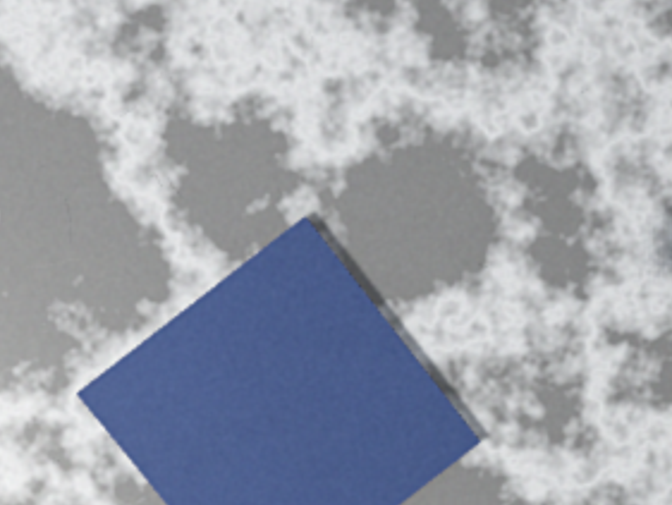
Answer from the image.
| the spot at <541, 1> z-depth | 0.253 m |
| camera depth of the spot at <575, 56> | 0.252 m |
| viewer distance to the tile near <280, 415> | 0.258 m |
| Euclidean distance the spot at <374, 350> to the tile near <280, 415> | 0.035 m |
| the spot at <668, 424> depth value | 0.252 m |
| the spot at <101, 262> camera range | 0.264 m |
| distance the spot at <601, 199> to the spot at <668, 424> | 0.074 m |
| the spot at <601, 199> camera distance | 0.253 m |
